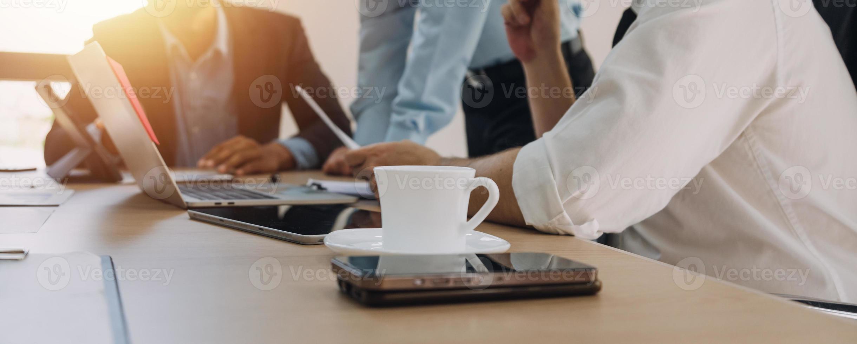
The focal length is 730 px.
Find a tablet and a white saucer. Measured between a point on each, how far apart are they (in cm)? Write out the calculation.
Tablet: at (290, 220), depth ≈ 68.0 cm
White saucer: at (377, 245), depth ≈ 55.6 cm
Offset across the image ≈ 9.0 cm
Depth offset = 68.0 - 55.6 = 12.4 cm
Total distance = √(offset across the image² + depth offset²) = √(9.0² + 12.4²) = 15.3 cm
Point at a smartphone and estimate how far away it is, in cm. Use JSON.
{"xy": [462, 278], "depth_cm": 42.9}
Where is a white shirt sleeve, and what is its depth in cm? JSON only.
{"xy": [646, 122], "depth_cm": 64.9}
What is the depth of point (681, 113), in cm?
65.5
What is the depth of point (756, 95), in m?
0.709
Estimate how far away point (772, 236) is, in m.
0.761
